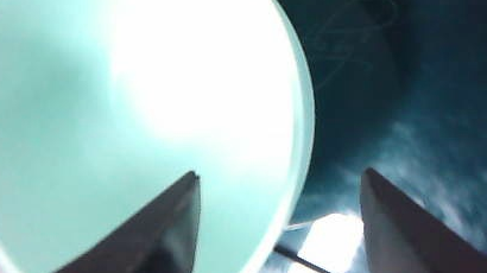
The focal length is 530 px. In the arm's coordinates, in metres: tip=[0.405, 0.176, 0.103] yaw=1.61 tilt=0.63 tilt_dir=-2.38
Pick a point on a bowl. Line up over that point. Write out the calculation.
Bowl: pixel (115, 96)
Going straight down, the gripper lands at: (300, 183)
Error right in the picture: about -0.092 m
Error up in the picture: about 0.023 m
Picture right, in the arm's axes = (cos(yaw), sin(yaw)) = (cos(1.61), sin(1.61)) = (-0.039, 0.999)
Picture up, in the arm's axes = (-sin(yaw), cos(yaw)) = (-0.999, -0.039)
Move = error right * picture right + error up * picture up = -0.092 * (-0.039, 0.999) + 0.023 * (-0.999, -0.039) = (-0.019, -0.093) m
New position = tip + move = (0.405, 0.176) + (-0.019, -0.093) = (0.386, 0.083) m
Length of the move = sqrt((-0.019)^2 + (-0.093)^2) = 0.095 m
Lined up to begin with (within 0.02 m)? 0.095 >= 0.02, so no
